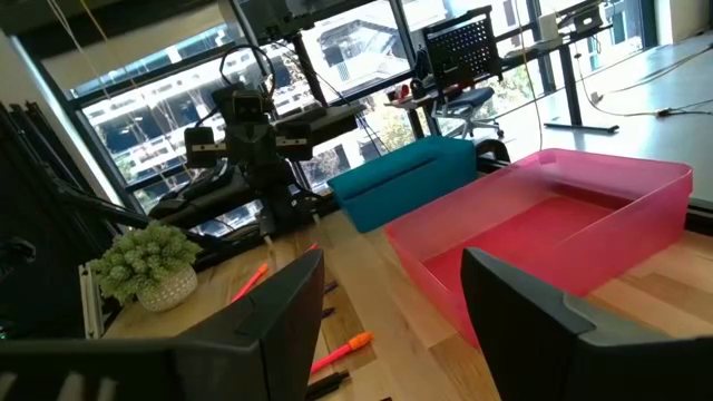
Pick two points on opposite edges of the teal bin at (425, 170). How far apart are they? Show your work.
Real span ≈ 25.6 cm
Opposite edges: (343, 208), (475, 148)
Apparent span = √((475 - 343)² + (208 - 148)²) = 145 px
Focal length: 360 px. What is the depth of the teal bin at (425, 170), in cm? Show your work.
Distance = focal length × real span / apparent span = 360 × 25.6 / 145 = 63.6 cm
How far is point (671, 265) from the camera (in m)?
0.32
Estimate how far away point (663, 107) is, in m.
2.72
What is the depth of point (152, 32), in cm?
298.4
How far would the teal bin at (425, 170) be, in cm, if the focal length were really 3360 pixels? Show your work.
Distance = focal length × real span / apparent span = 3360 × 25.6 / 145 = 593.2 cm
